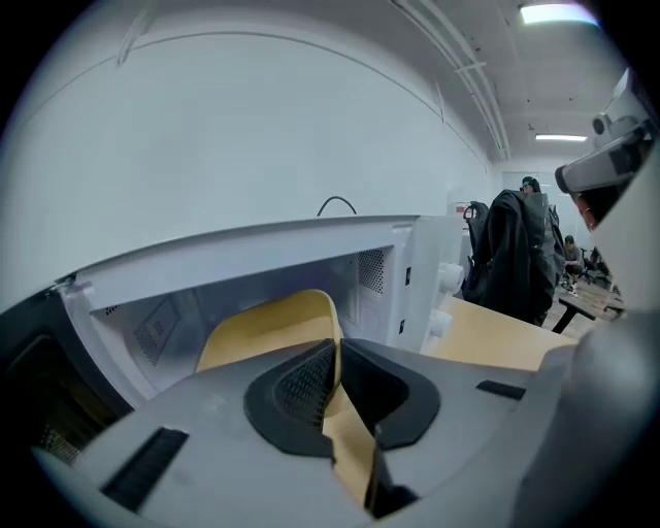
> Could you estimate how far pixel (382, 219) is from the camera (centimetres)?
Its depth is about 13.6 cm.
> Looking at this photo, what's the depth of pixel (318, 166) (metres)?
About 0.628 m from the camera.
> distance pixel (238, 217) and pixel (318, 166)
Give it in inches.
I'd say 15.8 in.
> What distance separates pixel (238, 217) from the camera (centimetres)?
Estimated at 51.1 cm.
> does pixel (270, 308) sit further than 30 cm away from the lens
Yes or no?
No.
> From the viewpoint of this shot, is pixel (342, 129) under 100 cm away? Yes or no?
Yes.
